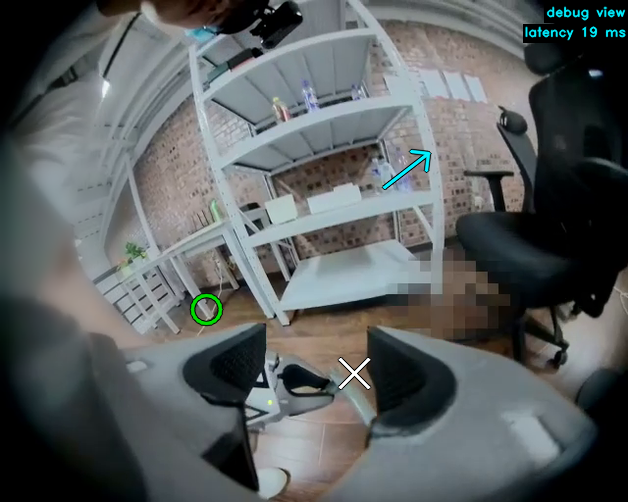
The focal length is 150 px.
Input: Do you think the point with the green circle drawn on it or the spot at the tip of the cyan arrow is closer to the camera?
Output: the spot at the tip of the cyan arrow
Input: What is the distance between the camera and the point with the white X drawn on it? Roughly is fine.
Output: 51 centimeters
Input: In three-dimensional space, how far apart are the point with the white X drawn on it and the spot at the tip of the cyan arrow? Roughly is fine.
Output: 96 centimeters
